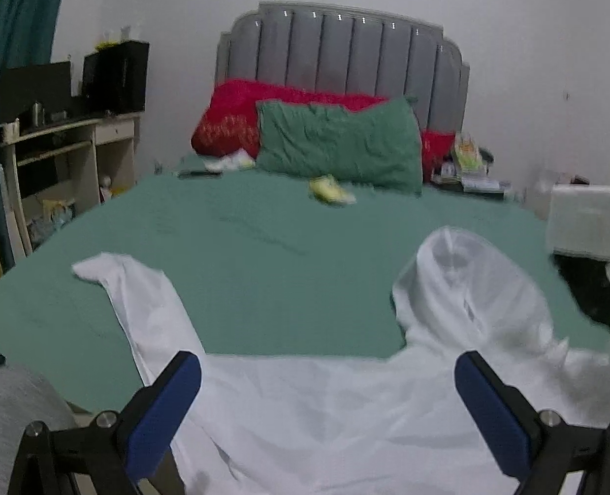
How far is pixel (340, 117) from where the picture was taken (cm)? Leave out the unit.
104
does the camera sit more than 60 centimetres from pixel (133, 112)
Yes.
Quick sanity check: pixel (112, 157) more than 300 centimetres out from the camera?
No.
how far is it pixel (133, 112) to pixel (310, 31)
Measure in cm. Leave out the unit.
106
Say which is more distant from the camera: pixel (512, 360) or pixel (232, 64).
pixel (232, 64)
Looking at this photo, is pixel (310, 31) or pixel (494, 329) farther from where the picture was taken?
pixel (310, 31)
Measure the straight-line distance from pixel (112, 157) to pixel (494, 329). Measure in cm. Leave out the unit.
192
